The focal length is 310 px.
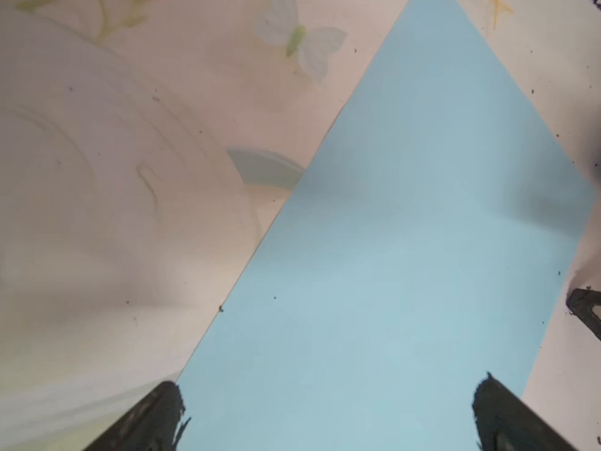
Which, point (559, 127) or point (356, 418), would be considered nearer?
point (356, 418)

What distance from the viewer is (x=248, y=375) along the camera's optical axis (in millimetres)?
139

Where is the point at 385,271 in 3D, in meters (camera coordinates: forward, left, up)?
(0.162, -0.046, -0.023)

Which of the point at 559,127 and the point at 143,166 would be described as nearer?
the point at 143,166

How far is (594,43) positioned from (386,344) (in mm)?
285

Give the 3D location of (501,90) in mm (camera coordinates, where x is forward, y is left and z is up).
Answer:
(191, -134, 84)

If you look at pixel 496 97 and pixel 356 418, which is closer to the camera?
pixel 356 418

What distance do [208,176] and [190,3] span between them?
0.217 feet

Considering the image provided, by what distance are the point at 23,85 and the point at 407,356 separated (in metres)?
0.197

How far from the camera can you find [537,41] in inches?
7.99

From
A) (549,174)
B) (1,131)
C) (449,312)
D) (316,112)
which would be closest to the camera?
(1,131)

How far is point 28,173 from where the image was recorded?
0.115m

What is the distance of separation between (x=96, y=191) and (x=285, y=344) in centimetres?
9.5

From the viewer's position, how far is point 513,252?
19.5cm

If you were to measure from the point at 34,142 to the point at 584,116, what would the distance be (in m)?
0.339

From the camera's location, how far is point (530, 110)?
0.658 ft

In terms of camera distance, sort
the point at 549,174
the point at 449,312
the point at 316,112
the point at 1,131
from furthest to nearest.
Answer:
the point at 549,174 → the point at 449,312 → the point at 316,112 → the point at 1,131

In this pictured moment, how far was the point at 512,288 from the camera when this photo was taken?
195 millimetres

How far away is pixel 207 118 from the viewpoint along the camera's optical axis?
0.133m

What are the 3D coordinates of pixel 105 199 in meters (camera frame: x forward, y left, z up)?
(0.122, 0.071, 0.009)

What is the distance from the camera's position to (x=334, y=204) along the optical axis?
0.152 meters

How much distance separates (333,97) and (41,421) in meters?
0.166

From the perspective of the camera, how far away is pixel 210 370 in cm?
13.4
